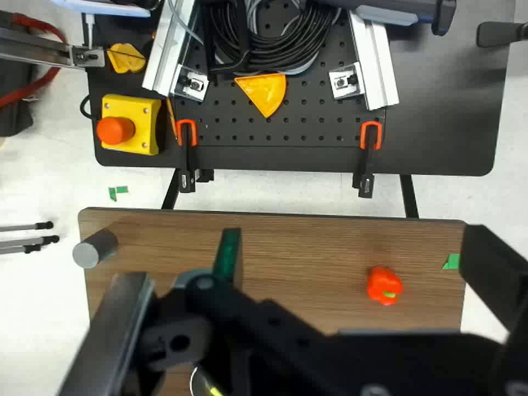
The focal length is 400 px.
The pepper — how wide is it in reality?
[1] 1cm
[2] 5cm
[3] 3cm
2
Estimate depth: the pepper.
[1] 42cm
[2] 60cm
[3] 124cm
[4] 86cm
2
